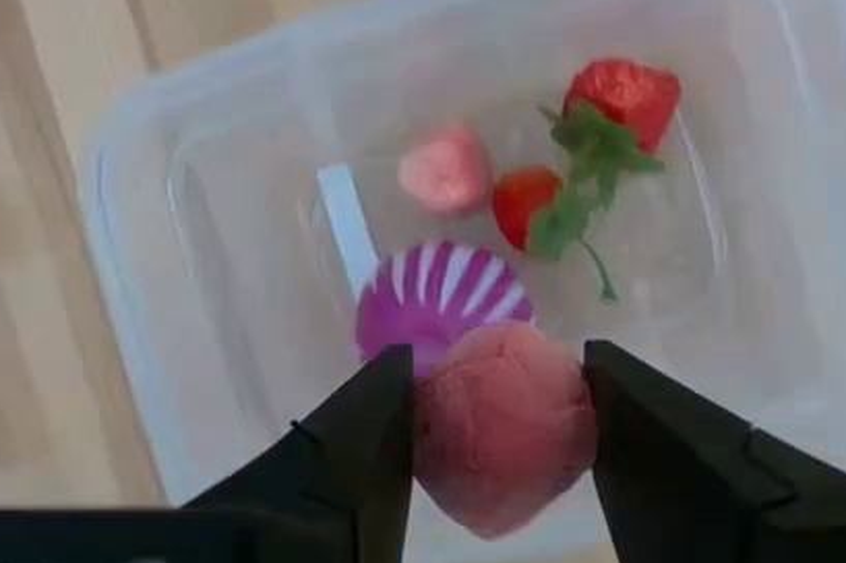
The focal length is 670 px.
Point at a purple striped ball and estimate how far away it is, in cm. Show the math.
Location: (431, 301)
Edge pixels: (357, 343), (505, 264)
Apparent span = sqrt((505 - 357)**2 + (343 - 264)**2) = 168 px
True span ~ 4.9 cm
Distance = focal length * true span / apparent span = 670 * 4.9 / 168 = 19.5 cm
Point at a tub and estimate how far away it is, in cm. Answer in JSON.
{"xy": [844, 150], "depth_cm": 20.1}
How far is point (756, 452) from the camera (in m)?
0.07
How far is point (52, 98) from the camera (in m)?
0.25
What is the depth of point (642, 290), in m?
0.22
